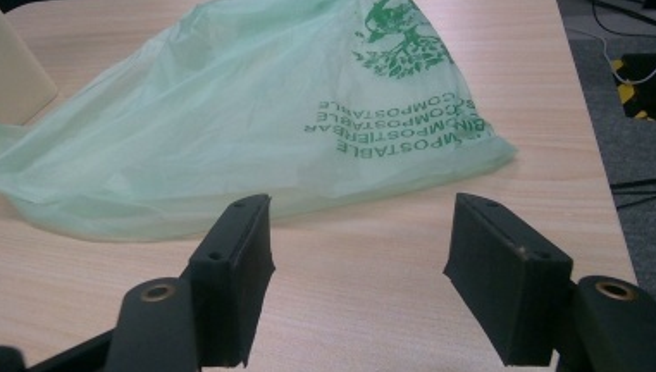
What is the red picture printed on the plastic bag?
The picture is green, a tree.
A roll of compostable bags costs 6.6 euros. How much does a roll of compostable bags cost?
A roll of compostable bags costs 6.6 euros.
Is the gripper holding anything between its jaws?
No, the jaws are empty.
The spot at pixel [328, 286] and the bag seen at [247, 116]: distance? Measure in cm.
15.4
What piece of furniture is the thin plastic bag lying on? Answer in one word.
Table
